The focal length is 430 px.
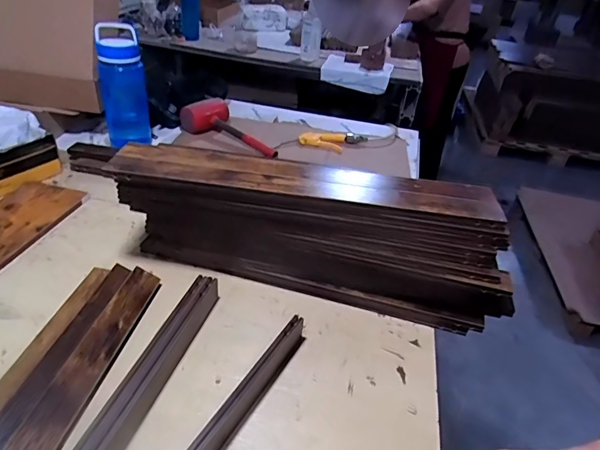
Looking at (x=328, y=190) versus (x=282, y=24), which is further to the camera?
(x=282, y=24)

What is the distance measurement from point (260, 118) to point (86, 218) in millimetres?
715

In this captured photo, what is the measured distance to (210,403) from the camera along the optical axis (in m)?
0.539

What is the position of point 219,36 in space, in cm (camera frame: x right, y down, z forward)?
(-40.4, -94.8, 214.0)

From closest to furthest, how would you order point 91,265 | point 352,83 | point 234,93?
point 91,265
point 352,83
point 234,93

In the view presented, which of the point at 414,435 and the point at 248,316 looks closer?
the point at 414,435

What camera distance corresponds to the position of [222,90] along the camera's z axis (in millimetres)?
1548

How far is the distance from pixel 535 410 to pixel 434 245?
57.24 inches

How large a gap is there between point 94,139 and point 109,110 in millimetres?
117

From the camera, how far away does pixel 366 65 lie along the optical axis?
1.943 m

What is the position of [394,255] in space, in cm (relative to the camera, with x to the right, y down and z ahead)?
(13.6, 4.5, 61.7)

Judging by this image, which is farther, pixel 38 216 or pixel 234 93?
pixel 234 93

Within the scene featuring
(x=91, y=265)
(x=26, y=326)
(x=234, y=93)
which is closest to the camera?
(x=26, y=326)

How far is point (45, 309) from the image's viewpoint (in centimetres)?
63.9

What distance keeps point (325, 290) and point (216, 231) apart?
19.7 cm

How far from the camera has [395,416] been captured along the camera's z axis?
1.783 ft

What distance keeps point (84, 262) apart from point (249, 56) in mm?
1504

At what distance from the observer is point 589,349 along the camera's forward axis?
75.62 inches

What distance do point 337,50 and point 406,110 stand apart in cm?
47.6

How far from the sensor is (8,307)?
0.631m

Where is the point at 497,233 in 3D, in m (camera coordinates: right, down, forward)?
(0.270, 0.012, 0.584)

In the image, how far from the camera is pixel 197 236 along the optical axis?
676mm

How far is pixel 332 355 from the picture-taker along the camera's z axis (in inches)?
24.18
